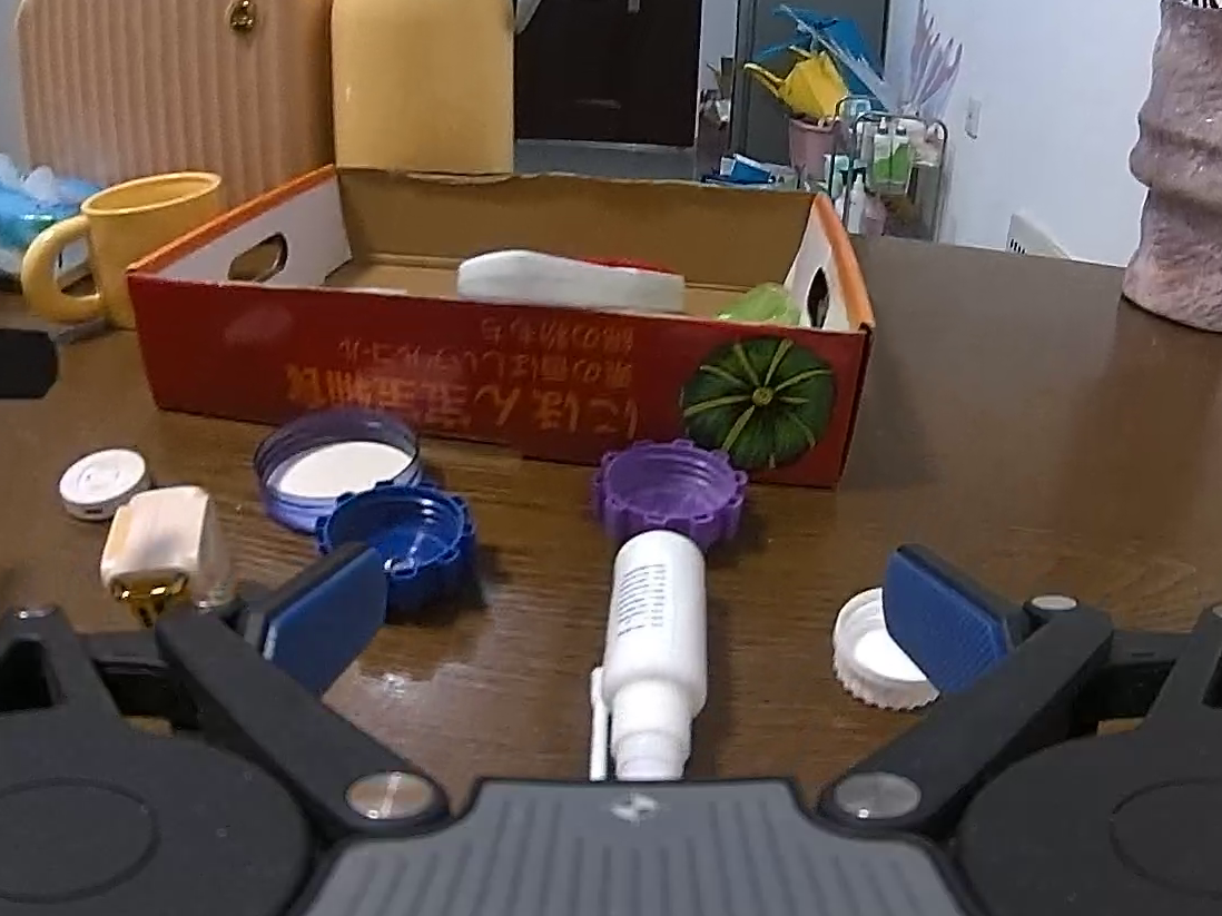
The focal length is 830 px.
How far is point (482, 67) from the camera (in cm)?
56.3
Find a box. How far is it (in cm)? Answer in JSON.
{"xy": [523, 378], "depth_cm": 32.0}
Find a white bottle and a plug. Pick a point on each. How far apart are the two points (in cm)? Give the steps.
White bottle: at (658, 629), depth ≈ 21.6 cm
Plug: at (159, 533), depth ≈ 21.6 cm
Offset across the image ≈ 15.1 cm
Depth offset = 21.6 - 21.6 = 0.0 cm
Distance = sqrt(offset across the image^2 + depth offset^2) = sqrt(15.1^2 + 0.0^2) = 15.1 cm
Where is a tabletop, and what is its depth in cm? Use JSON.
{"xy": [1137, 500], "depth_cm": 32.3}
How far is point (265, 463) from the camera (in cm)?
30.6
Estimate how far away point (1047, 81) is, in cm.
134.0
